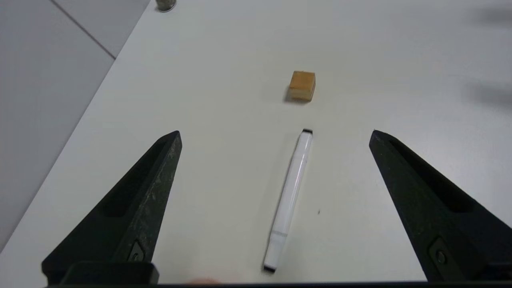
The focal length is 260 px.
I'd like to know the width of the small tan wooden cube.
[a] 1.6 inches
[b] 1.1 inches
b
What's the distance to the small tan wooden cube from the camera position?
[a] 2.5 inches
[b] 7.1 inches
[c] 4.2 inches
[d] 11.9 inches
d
